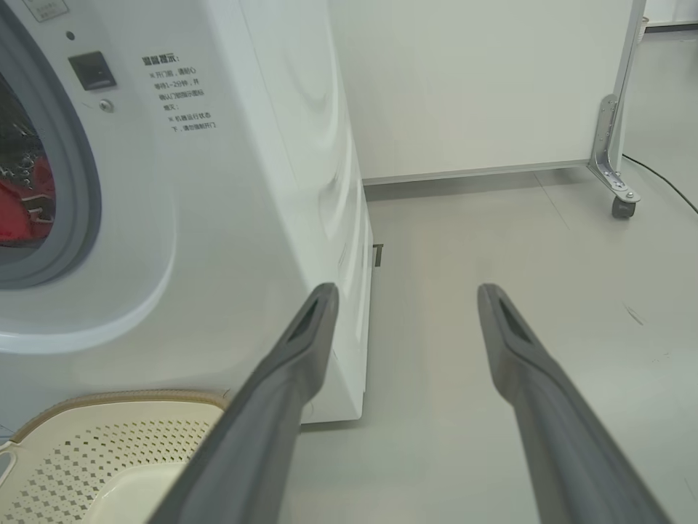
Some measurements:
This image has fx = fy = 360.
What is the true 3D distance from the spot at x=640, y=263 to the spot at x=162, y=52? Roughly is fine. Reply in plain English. Going straight from the spot at x=640, y=263 to the spot at x=162, y=52 covers 761 millimeters.
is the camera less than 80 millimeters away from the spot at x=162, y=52 no
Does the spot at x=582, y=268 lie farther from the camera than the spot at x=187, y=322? yes
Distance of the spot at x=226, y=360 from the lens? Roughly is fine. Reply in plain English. The spot at x=226, y=360 sits 377 millimeters from the camera.
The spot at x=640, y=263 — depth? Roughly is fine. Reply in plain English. Along the camera's viewing axis, the spot at x=640, y=263 is 596 millimeters out.
